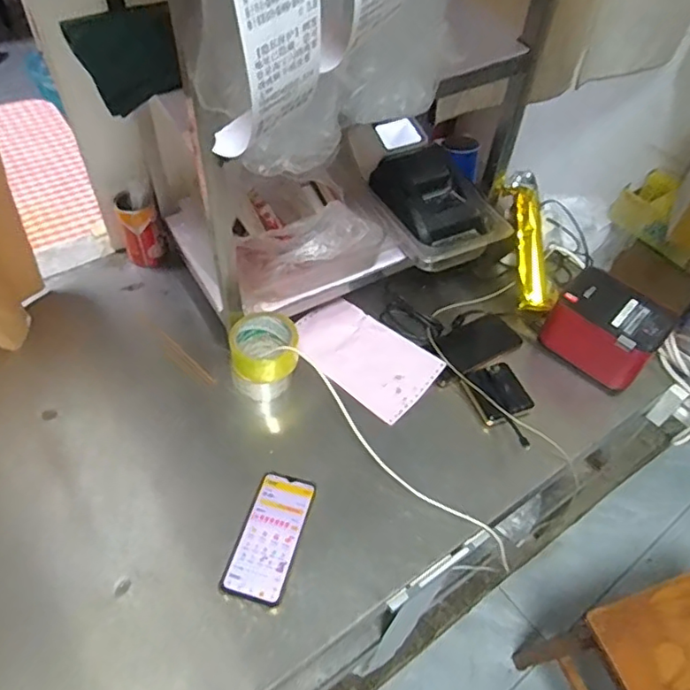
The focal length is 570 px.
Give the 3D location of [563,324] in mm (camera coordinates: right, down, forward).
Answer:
(340, -32, 896)

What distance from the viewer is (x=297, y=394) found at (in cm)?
88.6

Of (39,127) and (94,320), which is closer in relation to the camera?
(94,320)

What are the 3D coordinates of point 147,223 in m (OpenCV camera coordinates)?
(-0.324, -0.199, 0.938)

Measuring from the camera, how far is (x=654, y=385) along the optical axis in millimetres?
922

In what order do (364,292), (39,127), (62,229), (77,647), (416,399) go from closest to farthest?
1. (77,647)
2. (416,399)
3. (364,292)
4. (62,229)
5. (39,127)

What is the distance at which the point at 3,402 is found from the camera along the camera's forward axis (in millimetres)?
825

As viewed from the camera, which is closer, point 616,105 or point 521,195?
point 521,195

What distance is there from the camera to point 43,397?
82.9 cm

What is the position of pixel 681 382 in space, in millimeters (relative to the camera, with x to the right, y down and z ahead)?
(541, 61, 924)

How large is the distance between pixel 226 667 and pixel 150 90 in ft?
2.15

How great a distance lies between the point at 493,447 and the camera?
2.749 feet

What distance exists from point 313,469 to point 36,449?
1.244 ft

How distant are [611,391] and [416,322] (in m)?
0.32

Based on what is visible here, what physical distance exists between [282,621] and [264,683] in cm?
6.4

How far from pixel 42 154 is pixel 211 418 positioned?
33.46 inches

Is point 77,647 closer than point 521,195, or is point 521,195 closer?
point 77,647

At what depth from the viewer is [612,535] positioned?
155.2 cm

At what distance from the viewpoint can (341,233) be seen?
2.653 feet

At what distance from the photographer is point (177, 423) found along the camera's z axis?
2.734ft

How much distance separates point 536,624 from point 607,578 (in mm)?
227

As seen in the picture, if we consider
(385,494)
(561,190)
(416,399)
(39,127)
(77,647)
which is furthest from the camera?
(561,190)

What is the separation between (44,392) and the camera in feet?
2.75
